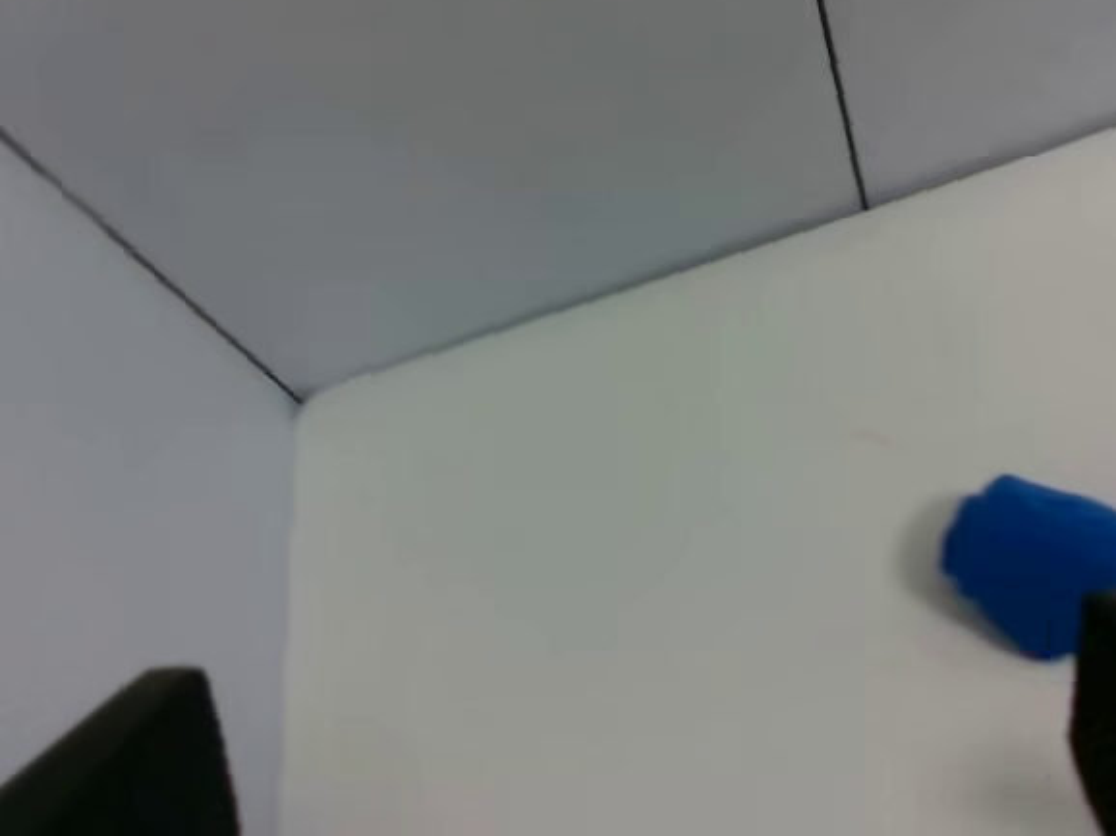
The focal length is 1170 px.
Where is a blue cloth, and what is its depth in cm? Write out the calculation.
Pixel: (1032, 547)
Edges: (984, 615), (1093, 502)
Apparent size = √((1093 − 984)² + (615 − 502)²) = 157 px
True size ≈ 7.5 cm
Distance = focal length × true size ÷ apparent size = 1170 × 7.5 ÷ 157 = 55.9 cm
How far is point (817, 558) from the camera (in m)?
0.645
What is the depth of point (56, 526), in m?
0.581
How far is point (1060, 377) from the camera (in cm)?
65.9
